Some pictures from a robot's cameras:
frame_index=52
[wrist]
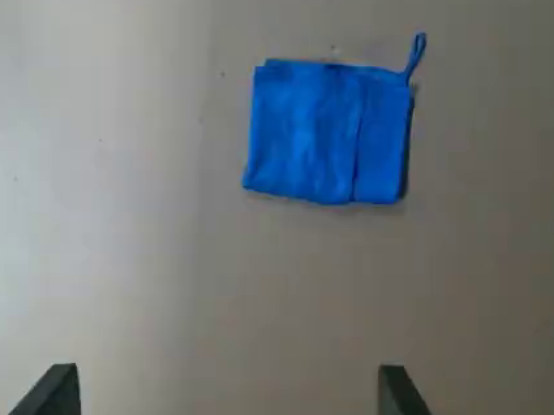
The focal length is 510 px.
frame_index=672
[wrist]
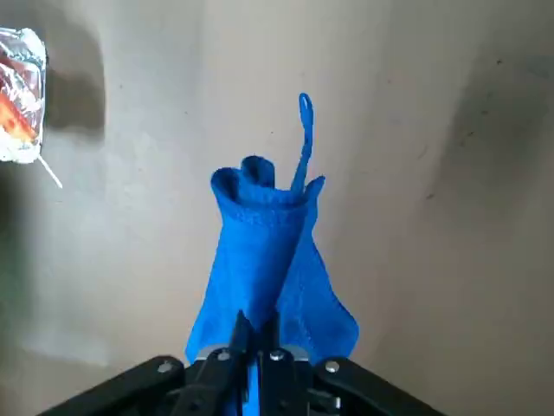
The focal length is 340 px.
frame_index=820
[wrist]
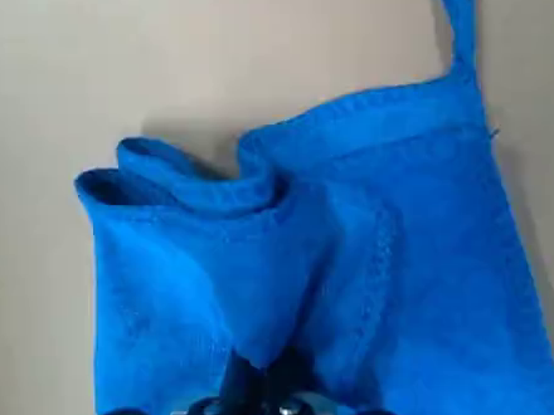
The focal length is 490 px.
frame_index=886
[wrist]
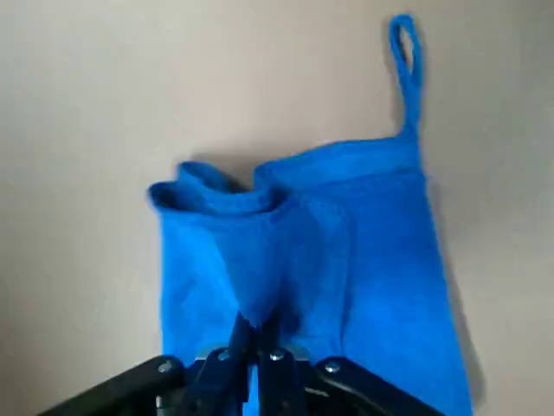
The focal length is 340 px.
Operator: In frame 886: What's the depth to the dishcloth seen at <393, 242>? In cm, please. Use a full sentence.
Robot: The camera is separated from the dishcloth seen at <393, 242> by 15.5 cm.
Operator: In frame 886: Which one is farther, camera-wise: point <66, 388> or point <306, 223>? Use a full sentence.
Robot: Of point <66, 388> and point <306, 223>, the camera is farther from point <66, 388>.
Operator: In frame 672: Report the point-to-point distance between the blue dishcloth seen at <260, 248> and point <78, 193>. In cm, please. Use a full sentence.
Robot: Going straight from the blue dishcloth seen at <260, 248> to point <78, 193> covers 46.0 cm.
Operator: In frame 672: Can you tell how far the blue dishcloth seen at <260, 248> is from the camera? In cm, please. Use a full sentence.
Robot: The blue dishcloth seen at <260, 248> appears at a camera distance of 14.8 cm.
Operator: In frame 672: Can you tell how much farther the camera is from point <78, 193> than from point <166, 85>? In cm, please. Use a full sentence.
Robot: Compared with point <166, 85>, point <78, 193> is farther from the lens by 6.6 cm.
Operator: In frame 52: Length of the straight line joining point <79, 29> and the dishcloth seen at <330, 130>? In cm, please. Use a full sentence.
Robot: A string stretched from point <79, 29> to the dishcloth seen at <330, 130> would measure 29.5 cm.
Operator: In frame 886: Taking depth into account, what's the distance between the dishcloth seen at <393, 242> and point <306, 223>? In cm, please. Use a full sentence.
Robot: Point <306, 223> lies at a distance from the dishcloth seen at <393, 242> of about 4.1 cm.
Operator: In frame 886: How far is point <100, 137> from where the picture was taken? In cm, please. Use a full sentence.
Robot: Measured from the camera, point <100, 137> is 17.7 cm away.
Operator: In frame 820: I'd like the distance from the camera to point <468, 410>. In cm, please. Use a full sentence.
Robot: The camera sees point <468, 410> at a depth of 14.8 cm.
